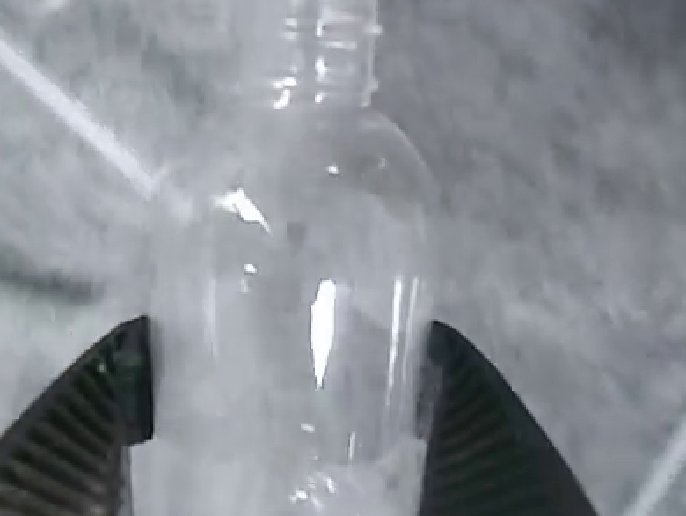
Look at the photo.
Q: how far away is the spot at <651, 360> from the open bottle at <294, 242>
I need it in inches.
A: 3.0
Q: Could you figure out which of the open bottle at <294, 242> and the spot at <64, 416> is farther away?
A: open bottle at <294, 242>
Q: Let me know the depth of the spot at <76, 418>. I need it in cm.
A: 10.2
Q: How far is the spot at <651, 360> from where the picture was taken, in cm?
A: 16.1
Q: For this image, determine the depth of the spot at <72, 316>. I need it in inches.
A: 6.3
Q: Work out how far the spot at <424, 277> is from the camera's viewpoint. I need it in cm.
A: 15.1
